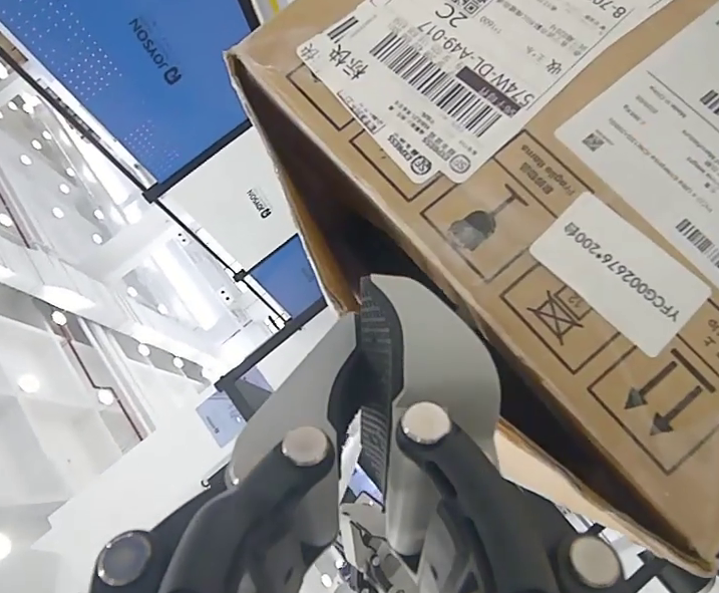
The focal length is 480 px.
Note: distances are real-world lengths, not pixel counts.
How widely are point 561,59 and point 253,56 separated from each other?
0.114m

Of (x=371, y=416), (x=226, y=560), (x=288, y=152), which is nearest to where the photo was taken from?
(x=226, y=560)

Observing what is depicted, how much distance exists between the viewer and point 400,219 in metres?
0.159

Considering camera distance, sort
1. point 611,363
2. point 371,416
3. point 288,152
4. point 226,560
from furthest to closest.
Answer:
point 288,152, point 611,363, point 371,416, point 226,560

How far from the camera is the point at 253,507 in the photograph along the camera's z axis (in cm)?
7.5

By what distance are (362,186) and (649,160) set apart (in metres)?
0.096

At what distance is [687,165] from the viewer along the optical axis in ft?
0.489

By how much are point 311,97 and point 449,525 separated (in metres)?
0.150

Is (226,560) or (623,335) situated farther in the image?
(623,335)

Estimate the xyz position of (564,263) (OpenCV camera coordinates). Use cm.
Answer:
(6.3, -0.9, 14.7)

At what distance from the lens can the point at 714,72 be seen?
155 mm

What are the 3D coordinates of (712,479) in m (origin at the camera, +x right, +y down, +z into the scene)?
(0.097, 0.051, 0.127)

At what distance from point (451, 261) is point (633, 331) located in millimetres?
58

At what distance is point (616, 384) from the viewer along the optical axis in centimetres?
13.7

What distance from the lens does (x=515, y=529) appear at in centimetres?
6.9

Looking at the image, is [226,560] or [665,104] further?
[665,104]

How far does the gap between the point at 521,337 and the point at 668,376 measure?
1.69 inches

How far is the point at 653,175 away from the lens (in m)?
0.150

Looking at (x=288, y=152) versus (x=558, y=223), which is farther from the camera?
(x=288, y=152)

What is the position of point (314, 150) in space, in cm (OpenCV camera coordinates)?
(-1.8, -5.4, 18.3)

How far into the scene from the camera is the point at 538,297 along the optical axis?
0.146m

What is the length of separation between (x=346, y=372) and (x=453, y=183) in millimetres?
82

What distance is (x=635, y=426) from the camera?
0.438 ft
